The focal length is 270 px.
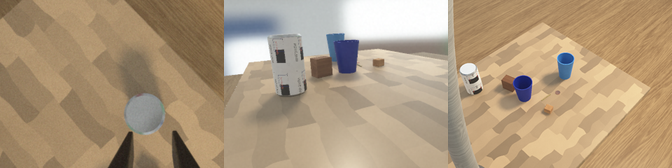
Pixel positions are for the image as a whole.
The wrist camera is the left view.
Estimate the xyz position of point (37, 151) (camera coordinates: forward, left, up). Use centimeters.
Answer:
(59.0, 14.9, -13.8)

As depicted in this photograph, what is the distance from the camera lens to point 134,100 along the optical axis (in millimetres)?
439

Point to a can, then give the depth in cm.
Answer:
(144, 114), 43.5 cm

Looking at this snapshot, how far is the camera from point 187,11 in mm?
1404

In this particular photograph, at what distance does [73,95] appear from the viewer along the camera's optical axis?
1.925 ft

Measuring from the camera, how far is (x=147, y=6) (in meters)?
1.448

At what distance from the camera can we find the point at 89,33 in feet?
1.945

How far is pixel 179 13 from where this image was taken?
1.412 metres

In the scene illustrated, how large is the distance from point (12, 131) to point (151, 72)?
313 mm

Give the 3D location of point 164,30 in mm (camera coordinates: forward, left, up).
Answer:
(1419, -275, 285)

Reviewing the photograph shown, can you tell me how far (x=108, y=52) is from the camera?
0.581 m

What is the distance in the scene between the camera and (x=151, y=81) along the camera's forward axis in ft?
1.832
